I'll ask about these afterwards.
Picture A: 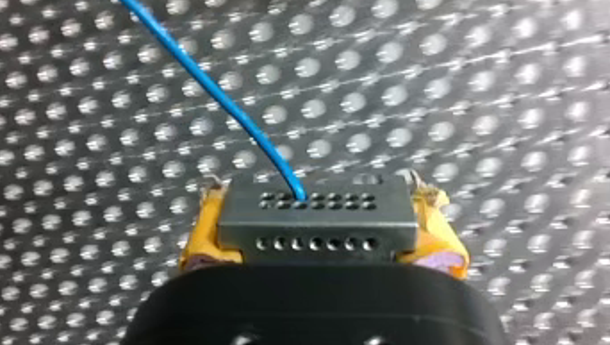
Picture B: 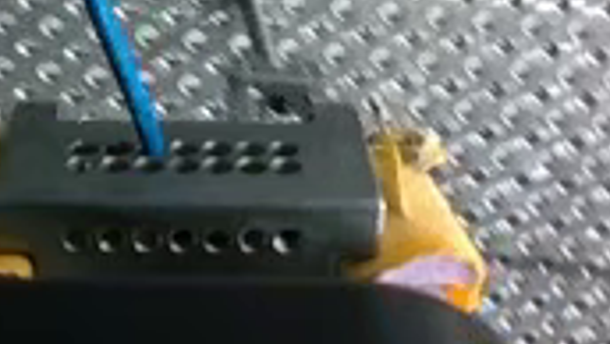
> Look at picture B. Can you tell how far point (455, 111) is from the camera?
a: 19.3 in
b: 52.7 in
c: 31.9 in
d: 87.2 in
a
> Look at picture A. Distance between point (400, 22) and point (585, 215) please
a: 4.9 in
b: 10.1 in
a
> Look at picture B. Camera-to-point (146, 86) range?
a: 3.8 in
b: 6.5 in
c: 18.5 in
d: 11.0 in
c
